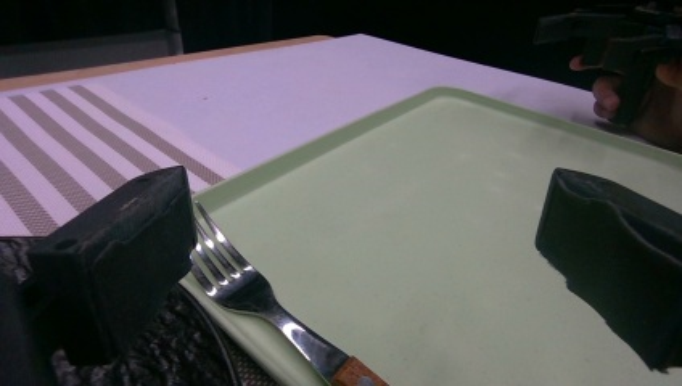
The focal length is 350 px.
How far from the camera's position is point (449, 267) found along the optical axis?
18.8 cm

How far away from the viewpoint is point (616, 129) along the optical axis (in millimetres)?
398

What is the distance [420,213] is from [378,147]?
0.287 ft

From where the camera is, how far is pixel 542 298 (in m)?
0.176

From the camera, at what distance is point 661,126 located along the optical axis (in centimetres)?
35.4

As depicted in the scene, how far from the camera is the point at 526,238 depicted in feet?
0.704

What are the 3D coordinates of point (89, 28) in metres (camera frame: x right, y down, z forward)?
(-1.001, -0.657, 1.375)

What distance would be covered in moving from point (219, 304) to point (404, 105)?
27.6 centimetres

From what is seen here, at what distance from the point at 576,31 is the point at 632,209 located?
1.275ft

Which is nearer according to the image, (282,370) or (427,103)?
(282,370)

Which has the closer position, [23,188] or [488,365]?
[488,365]

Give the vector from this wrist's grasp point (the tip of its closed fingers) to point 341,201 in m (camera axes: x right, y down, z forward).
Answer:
(-0.010, 0.004, 0.113)

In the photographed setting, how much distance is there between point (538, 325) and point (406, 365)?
7.0cm

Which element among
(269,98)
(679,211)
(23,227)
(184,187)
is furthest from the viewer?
(269,98)

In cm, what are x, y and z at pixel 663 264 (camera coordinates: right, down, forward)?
(5.2, 1.2, 5.6)

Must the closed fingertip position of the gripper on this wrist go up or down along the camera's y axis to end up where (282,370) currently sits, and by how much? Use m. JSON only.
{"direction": "down", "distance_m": 0.061}

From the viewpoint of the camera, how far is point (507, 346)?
5.94 inches

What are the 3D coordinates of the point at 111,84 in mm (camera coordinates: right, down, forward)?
(-235, -111, 354)

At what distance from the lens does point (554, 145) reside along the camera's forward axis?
1.104 feet

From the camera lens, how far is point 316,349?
139mm

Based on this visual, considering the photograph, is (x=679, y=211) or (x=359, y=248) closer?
(x=359, y=248)

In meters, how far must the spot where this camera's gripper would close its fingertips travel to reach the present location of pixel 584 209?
0.058

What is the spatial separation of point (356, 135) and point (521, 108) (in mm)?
211

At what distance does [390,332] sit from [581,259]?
97mm

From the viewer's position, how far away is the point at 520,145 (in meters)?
0.328

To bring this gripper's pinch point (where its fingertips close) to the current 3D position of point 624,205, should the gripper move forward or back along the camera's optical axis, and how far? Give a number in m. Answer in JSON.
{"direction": "back", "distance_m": 0.049}

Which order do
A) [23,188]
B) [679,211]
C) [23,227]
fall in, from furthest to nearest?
[679,211], [23,188], [23,227]
